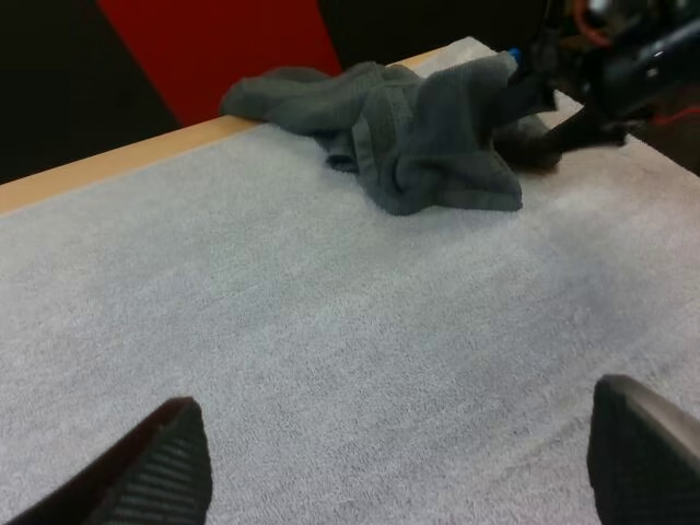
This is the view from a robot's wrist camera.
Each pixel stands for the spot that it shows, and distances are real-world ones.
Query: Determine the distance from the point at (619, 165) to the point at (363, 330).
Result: The distance is about 11.0 in.
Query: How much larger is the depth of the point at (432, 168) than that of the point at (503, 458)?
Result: About 4.7 in.
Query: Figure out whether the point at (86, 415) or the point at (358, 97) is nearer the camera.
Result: The point at (86, 415) is closer to the camera.
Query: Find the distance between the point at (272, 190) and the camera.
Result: It's about 20.0 in away.
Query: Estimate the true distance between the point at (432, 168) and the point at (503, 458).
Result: roughly 8.8 in
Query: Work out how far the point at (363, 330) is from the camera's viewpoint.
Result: 17.1 in from the camera.
